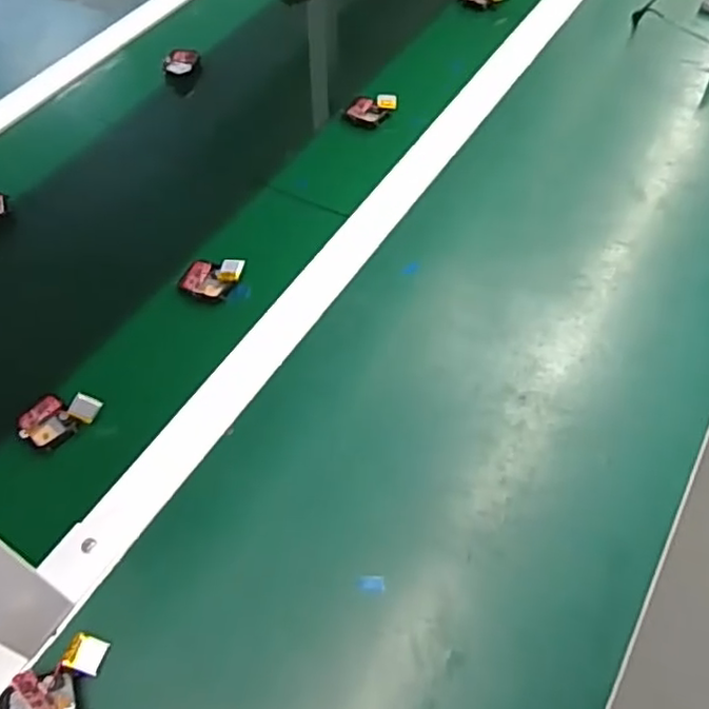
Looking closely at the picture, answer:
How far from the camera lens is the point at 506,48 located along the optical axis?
30.44 inches

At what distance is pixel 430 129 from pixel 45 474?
483 mm

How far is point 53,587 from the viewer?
41.9 centimetres

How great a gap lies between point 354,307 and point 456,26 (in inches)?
18.03

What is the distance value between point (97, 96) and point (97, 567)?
51.5 centimetres

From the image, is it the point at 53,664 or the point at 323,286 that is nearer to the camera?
the point at 53,664

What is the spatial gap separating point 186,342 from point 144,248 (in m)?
0.331

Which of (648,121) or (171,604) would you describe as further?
(648,121)

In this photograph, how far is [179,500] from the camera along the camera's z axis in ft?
1.539

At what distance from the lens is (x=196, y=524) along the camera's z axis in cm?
46.3

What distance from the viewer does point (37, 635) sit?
0.413 m

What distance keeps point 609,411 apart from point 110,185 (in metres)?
0.570

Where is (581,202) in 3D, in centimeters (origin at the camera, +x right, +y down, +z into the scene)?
(21.2, -14.3, 64.3)

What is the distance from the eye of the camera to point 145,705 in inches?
15.91

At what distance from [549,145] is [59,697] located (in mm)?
627

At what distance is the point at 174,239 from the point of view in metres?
0.922

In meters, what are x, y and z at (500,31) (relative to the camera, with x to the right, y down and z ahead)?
(0.171, -0.379, 0.796)

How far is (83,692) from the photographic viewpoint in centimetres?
39.4

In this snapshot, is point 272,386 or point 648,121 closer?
point 272,386

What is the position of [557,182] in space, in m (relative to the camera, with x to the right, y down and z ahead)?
(0.196, -0.166, 0.661)

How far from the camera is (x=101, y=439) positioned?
0.513m

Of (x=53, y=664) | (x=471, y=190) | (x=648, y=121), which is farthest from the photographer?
(x=648, y=121)

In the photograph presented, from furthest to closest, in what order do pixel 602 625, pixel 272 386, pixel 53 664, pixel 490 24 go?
pixel 490 24, pixel 272 386, pixel 602 625, pixel 53 664
